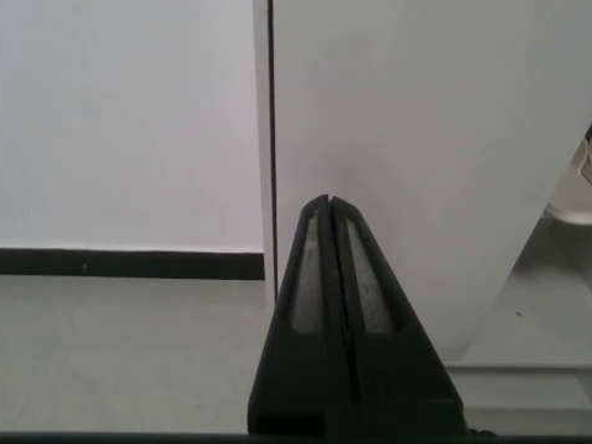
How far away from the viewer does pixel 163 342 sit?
0.699 m

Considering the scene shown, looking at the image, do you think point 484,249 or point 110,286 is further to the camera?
point 110,286

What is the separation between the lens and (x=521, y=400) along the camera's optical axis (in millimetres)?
622

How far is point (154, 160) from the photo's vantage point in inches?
25.04

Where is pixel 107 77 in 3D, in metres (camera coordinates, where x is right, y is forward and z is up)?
(-0.255, 0.552, 0.197)

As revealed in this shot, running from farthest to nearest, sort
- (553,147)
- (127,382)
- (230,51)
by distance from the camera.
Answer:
(127,382) > (230,51) > (553,147)

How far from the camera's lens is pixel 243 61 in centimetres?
53.4

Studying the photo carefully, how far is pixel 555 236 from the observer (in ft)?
2.305

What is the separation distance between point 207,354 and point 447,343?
39.2 cm

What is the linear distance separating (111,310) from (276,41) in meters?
0.652

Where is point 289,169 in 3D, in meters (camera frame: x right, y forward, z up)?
(-0.005, 0.316, 0.041)

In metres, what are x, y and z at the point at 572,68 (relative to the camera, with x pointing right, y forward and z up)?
(0.187, 0.272, 0.104)

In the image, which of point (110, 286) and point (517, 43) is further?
point (110, 286)

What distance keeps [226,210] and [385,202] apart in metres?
0.407

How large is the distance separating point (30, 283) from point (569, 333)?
0.934 metres

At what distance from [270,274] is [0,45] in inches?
18.76

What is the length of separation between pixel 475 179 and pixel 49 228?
2.342 ft

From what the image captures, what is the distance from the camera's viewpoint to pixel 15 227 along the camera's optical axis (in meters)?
0.731

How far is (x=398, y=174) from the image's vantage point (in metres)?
0.325

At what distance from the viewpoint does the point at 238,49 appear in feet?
1.721

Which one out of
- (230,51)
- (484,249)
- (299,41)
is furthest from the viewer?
(230,51)

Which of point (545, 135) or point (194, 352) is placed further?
point (194, 352)

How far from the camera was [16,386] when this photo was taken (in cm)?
64.0
